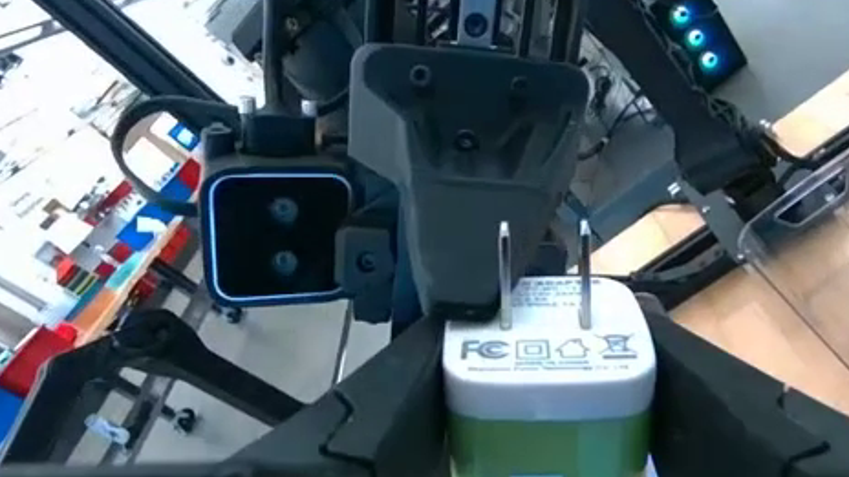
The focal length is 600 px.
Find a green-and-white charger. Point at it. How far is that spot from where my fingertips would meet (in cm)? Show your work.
Where the fingertips would meet: pixel (549, 341), depth ≈ 10.9 cm
Green-and-white charger: pixel (548, 426), depth ≈ 8.9 cm
Ahead = object depth - fingertip depth = 8.9 - 10.9 = -2.0 cm
Right of the fingertips ≈ -0.2 cm
Down from the fingertips ≈ 1.0 cm
Distance = sqrt(ahead^2 + right^2 + down^2) = sqrt((-2.0)^2 + (-0.2)^2 + 1.0^2) = 2.2 cm
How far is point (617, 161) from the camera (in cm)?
253.1
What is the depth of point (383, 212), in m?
0.195
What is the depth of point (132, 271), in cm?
389.7
